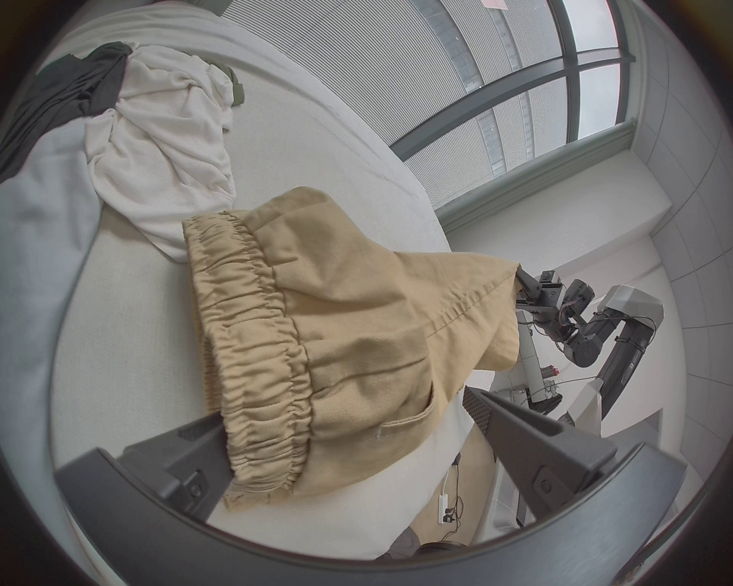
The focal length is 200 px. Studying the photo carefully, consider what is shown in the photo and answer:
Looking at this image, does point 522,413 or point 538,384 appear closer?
point 522,413

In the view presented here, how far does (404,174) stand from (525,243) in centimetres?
147.7

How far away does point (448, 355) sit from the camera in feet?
0.589

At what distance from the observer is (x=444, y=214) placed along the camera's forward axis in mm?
1673

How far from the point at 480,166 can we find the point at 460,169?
0.183 metres

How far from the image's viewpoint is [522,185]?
138.2 cm

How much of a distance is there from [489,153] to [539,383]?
2.304 meters

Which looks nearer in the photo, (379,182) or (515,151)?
(379,182)

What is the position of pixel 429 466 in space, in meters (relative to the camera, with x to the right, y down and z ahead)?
(0.094, 0.261, 0.228)

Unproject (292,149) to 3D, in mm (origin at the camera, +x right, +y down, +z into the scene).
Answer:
(-117, -225, 257)

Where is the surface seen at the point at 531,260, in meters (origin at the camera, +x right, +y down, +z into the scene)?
(1.560, -0.303, 1.523)

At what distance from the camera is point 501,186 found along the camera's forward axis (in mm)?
1403

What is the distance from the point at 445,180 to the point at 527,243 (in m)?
1.003

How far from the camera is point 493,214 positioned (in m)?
1.729

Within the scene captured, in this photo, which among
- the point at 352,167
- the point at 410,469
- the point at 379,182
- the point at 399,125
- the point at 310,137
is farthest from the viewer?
the point at 399,125

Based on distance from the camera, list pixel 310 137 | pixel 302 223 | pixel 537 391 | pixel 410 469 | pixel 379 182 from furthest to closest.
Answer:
pixel 537 391 → pixel 379 182 → pixel 310 137 → pixel 410 469 → pixel 302 223

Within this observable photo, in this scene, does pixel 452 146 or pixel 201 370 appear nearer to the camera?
pixel 201 370

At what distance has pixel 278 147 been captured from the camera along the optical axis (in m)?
0.233

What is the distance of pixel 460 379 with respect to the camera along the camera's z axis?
0.165 meters

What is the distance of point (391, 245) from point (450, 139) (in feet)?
4.393

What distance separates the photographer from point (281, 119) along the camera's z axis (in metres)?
0.261

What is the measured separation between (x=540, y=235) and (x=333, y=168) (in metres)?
2.078

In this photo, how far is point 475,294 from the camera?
0.225 m
